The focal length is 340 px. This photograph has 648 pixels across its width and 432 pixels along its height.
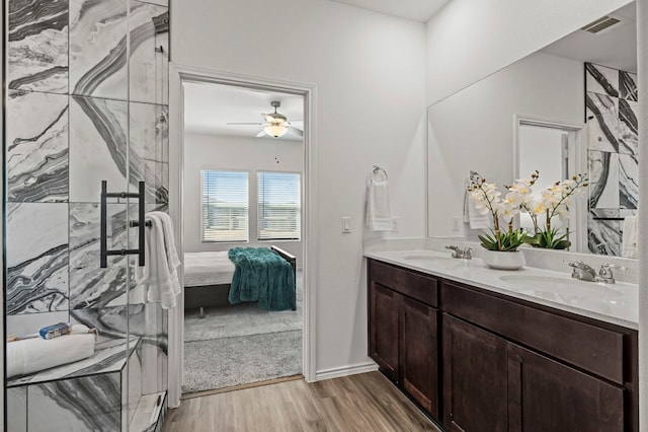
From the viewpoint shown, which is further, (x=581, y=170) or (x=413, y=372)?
(x=413, y=372)

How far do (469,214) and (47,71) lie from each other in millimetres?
2476

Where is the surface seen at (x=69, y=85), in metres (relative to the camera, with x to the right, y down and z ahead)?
(-0.89, -0.46, 1.18)

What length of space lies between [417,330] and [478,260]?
0.73 meters

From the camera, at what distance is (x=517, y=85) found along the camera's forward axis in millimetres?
2117

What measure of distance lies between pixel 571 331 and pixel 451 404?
2.84 feet

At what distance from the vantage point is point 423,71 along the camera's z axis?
2.92 meters

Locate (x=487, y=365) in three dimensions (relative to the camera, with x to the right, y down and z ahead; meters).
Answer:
(0.75, 0.69, 1.55)

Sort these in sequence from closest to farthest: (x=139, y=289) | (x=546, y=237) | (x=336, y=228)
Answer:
1. (x=139, y=289)
2. (x=546, y=237)
3. (x=336, y=228)

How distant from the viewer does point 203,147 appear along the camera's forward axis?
21.7 feet

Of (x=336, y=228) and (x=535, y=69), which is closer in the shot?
(x=535, y=69)

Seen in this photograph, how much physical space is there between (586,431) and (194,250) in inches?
251

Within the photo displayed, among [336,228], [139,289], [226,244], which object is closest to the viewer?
[139,289]

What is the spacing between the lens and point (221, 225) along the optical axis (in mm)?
6750

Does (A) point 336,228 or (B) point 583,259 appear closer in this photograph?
(B) point 583,259

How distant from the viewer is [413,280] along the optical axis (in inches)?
83.4

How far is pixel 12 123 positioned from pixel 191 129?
5.73 meters

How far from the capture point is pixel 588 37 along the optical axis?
1.74 metres

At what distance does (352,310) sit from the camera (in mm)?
2680

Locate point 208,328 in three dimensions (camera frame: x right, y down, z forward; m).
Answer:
(-1.24, 1.19, 3.60)

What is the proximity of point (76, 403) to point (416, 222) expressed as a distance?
96.9 inches

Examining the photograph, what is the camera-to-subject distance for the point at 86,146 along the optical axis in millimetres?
1269

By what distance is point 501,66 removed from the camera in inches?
87.6
